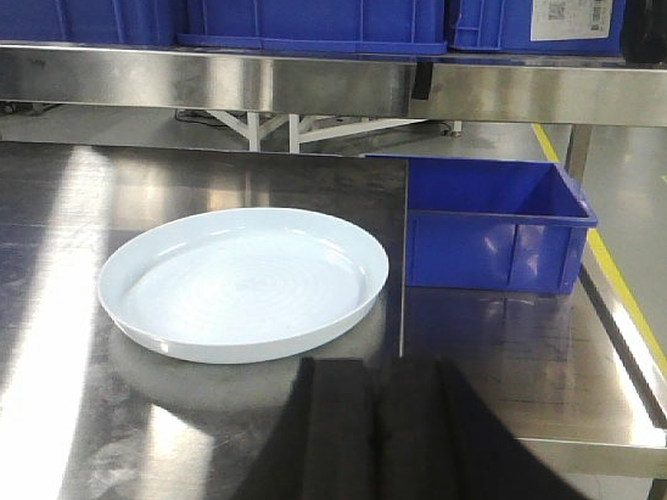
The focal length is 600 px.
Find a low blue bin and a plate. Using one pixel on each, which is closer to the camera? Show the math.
Low blue bin: at (332, 7), depth ≈ 75.5 cm
Plate: at (235, 286), depth ≈ 40.0 cm
Depths: 40.0 < 75.5
Answer: plate
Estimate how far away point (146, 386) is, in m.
0.312
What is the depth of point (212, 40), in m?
0.764
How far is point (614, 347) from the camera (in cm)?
101.9
